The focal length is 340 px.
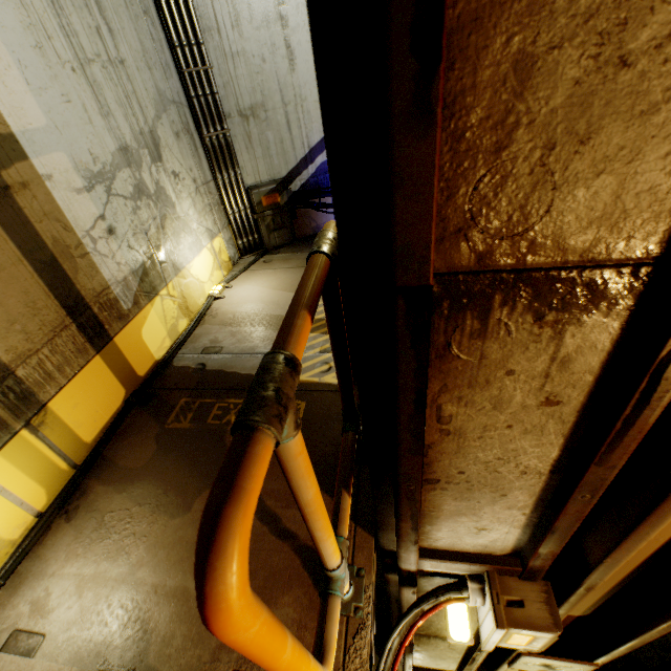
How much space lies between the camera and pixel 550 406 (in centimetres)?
84

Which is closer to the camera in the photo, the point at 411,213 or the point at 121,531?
the point at 411,213

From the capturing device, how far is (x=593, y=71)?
44 centimetres

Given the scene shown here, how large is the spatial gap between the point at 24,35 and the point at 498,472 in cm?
334

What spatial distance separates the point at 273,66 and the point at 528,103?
4284mm

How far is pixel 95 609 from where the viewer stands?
1.58 metres

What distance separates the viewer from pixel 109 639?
1.49 m

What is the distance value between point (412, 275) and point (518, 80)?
0.30m

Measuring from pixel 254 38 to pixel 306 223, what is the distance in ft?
6.69

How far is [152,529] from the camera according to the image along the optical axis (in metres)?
1.84

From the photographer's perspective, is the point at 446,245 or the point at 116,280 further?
the point at 116,280

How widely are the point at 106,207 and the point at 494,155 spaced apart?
9.41 feet

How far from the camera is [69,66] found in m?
2.24

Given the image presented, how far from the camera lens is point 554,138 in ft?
1.62

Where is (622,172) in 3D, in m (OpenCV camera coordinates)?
(0.44, -0.25, 0.51)

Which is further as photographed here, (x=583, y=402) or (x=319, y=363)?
(x=319, y=363)

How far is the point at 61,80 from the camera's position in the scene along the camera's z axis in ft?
7.16

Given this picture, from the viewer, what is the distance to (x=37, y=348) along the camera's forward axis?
6.59ft

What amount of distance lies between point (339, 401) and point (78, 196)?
227 cm

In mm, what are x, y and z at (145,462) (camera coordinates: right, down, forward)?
(-1241, 831, 2188)

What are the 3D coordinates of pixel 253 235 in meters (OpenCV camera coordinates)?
(-1.12, -1.36, 4.55)

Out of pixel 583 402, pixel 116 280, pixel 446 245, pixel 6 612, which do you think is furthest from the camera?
pixel 116 280

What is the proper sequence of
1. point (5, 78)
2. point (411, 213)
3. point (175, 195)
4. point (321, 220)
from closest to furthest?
point (411, 213), point (5, 78), point (175, 195), point (321, 220)
